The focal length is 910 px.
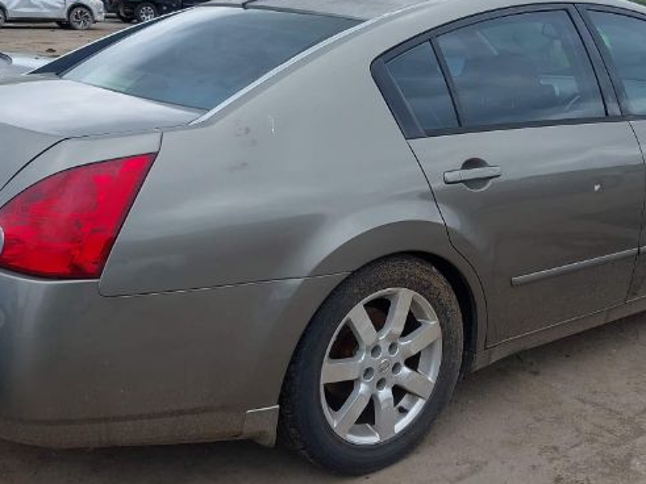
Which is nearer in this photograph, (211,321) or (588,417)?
(211,321)

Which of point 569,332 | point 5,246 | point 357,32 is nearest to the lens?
point 5,246

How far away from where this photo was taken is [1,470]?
294 centimetres

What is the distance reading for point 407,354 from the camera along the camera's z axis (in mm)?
2932

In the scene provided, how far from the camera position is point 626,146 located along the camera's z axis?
3437 millimetres

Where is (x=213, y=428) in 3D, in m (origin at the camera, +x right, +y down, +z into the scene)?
(-0.30, 0.52, 2.60)

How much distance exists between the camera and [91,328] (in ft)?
7.68

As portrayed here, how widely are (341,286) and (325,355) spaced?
0.21m

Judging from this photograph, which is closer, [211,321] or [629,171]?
[211,321]

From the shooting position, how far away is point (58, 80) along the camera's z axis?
331 cm

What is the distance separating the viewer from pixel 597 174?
3.31 metres

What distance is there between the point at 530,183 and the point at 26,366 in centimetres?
171

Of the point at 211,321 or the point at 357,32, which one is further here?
the point at 357,32

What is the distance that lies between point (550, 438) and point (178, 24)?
2.09m

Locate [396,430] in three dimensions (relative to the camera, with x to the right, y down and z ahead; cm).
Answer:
(24, 61, 298)

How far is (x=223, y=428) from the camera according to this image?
261cm

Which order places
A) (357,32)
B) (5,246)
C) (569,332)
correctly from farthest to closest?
(569,332) > (357,32) > (5,246)

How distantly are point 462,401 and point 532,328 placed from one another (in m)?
0.40

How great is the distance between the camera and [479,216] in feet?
9.70

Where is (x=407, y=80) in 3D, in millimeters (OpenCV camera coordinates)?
(274, -524, 2940)

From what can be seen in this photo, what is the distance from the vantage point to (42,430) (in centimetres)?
244

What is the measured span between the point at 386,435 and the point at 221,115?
3.77 feet

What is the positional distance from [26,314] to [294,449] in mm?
922
